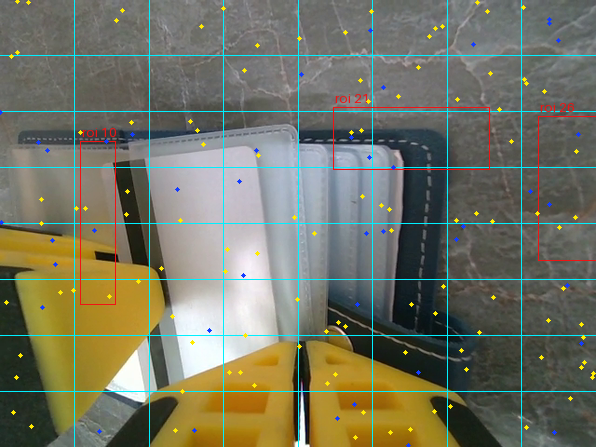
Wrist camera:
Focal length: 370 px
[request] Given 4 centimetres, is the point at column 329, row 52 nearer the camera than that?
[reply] no
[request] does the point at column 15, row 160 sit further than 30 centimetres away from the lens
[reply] no
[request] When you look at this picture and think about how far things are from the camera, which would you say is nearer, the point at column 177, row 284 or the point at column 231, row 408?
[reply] the point at column 231, row 408
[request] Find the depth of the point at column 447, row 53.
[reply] 7.6 centimetres
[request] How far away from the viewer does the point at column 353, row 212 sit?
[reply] 8.3 centimetres
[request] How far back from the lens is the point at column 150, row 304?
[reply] 10.2 centimetres
